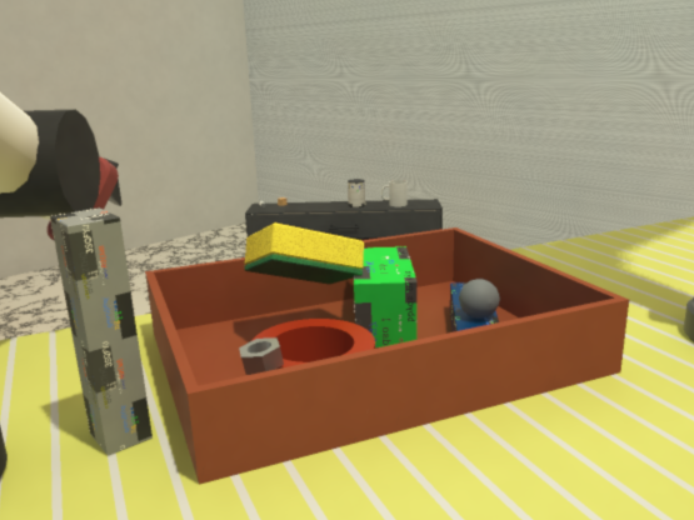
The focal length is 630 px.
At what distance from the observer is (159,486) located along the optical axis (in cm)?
45.9

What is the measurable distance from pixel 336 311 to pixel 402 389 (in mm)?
265

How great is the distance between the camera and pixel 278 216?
2.626 metres

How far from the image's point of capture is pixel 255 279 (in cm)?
74.6

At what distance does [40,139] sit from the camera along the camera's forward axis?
24.27 inches

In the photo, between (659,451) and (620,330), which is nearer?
(659,451)

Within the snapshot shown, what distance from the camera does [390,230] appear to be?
8.632 feet

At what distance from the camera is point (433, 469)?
468 millimetres

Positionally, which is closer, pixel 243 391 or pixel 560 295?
pixel 243 391

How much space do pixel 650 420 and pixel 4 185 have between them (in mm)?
620

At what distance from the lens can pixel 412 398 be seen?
0.513m

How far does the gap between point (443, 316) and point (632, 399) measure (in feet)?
0.778

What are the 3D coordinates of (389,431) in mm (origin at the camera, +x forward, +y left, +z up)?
(514, -35, -140)

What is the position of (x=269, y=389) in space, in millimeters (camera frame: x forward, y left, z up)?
(461, 57, -95)

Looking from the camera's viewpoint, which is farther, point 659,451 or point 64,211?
point 64,211

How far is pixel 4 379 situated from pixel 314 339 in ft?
1.026

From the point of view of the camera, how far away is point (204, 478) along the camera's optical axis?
1.509 feet
